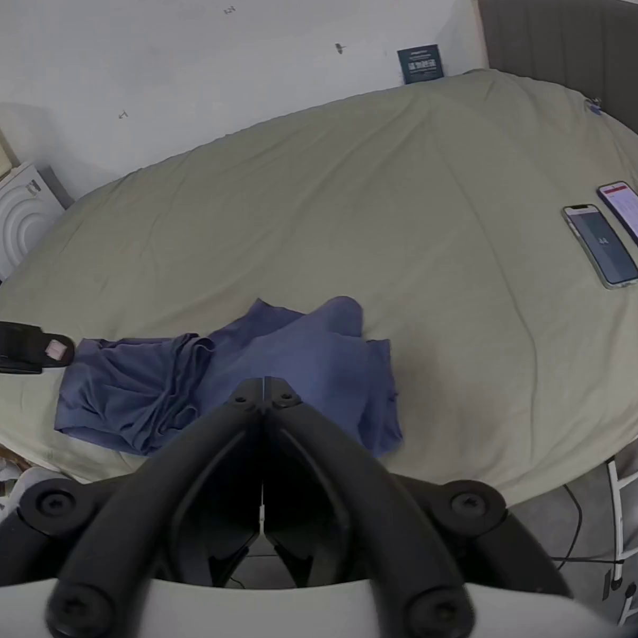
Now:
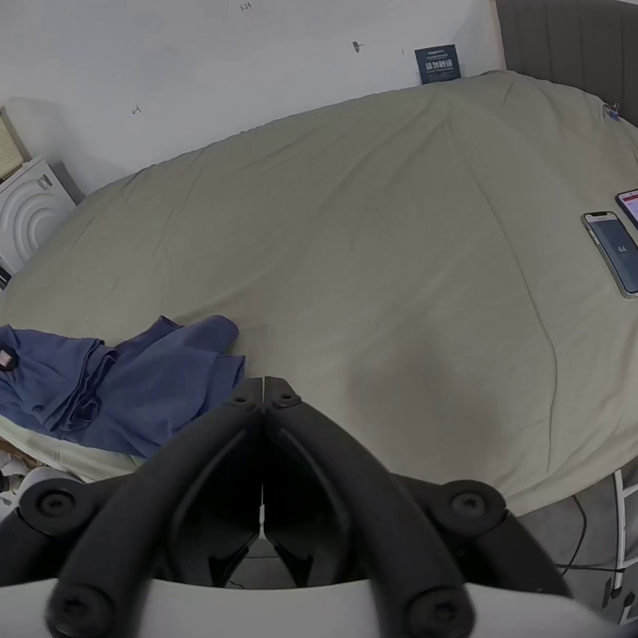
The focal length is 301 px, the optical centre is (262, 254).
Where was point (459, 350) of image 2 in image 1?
[438, 342]
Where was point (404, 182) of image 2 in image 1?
[385, 180]
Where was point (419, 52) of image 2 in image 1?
[402, 53]
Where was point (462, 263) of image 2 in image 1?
[441, 258]
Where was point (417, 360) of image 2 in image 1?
[397, 352]
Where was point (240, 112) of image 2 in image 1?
[226, 115]
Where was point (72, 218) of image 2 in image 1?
[60, 222]
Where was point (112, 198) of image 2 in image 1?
[100, 202]
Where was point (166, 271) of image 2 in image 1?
[154, 273]
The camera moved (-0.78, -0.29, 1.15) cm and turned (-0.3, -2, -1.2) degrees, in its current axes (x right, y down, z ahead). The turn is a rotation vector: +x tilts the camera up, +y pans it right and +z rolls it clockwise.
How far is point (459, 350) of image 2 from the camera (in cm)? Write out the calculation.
Same point in image 1: (438, 342)
Lens distortion: too large to triangulate
Estimated depth ~ 24.3 cm
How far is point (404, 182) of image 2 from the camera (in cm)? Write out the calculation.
Same point in image 1: (385, 180)
Lens distortion: too large to triangulate
Estimated depth ~ 46.8 cm
